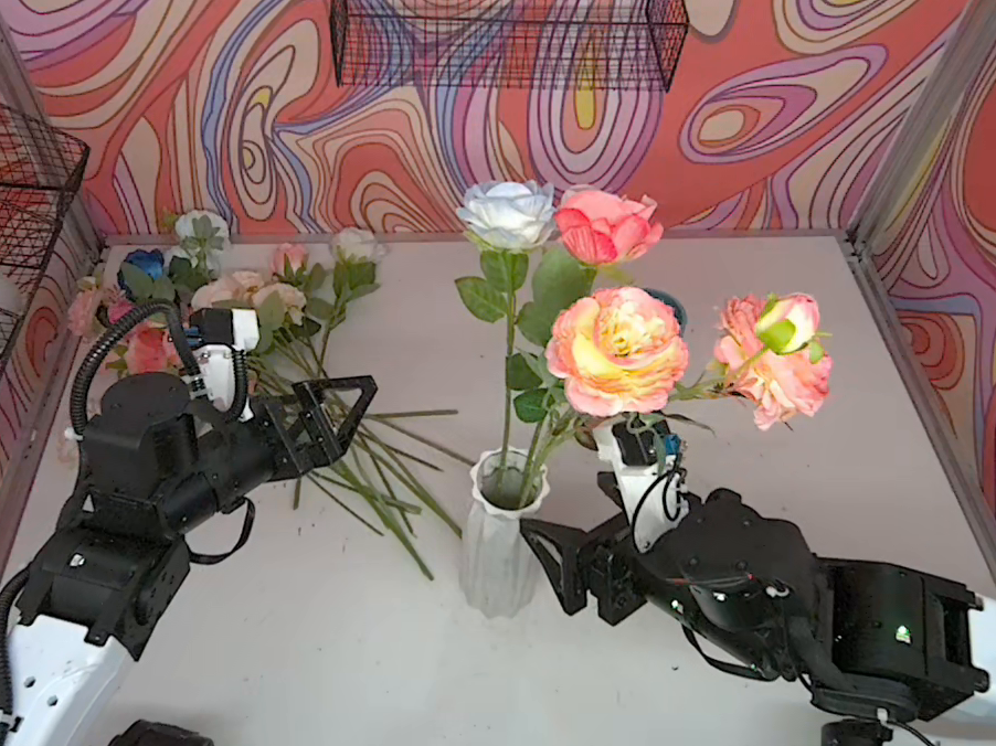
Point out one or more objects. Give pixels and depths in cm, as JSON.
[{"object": "blue artificial rose", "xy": [150, 262], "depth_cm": 108.1}]
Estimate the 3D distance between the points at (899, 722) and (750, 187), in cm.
91.4
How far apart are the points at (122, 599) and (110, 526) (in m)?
0.07
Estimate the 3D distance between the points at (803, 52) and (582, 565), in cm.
81.6
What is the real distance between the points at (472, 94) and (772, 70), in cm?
40.5
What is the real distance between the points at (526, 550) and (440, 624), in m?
0.20
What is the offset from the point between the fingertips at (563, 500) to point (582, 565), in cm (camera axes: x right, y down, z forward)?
-0.1, 2.5, -9.4
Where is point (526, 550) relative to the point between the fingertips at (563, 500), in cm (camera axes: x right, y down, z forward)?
-2.3, 6.2, 7.4
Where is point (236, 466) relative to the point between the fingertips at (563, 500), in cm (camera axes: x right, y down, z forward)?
-25.3, -4.0, -6.4
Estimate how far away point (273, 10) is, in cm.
100.7
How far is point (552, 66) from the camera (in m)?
1.08
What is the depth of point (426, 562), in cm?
90.8
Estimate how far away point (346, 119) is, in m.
1.13
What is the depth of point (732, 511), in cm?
48.2
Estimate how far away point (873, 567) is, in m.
0.49
